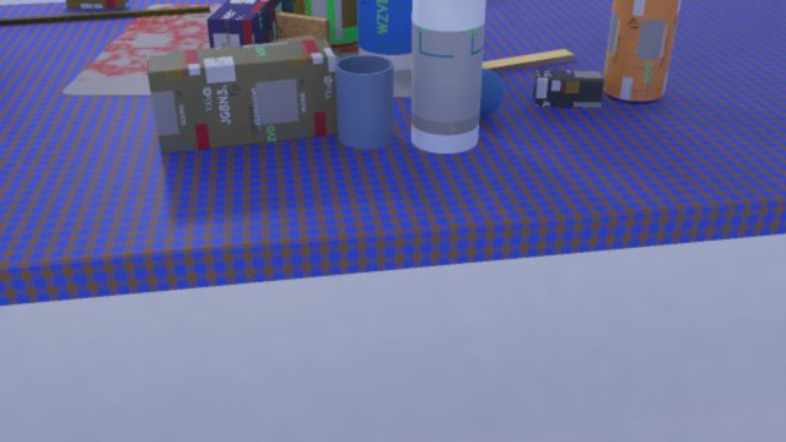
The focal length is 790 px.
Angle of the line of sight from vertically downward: 59 degrees
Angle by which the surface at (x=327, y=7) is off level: 90 degrees
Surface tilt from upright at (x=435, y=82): 0 degrees
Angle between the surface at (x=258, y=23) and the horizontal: 89 degrees
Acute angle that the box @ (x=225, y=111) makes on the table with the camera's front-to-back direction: 75 degrees
